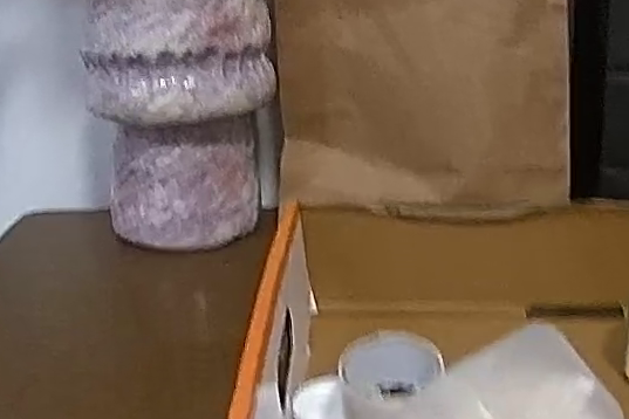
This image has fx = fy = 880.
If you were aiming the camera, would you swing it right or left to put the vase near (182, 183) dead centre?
Left
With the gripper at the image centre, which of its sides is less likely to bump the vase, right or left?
Right
